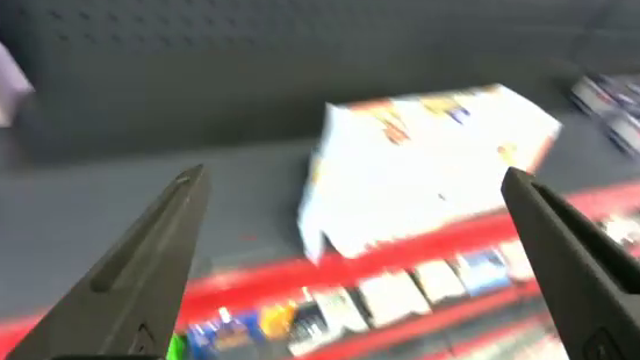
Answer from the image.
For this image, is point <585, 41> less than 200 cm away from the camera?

Yep.

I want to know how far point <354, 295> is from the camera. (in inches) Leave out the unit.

28.0

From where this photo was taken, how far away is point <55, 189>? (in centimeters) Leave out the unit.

30.5

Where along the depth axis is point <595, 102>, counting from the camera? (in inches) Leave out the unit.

22.1

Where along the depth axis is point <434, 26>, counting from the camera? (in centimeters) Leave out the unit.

59.2

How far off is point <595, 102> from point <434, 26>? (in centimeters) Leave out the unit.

26.5

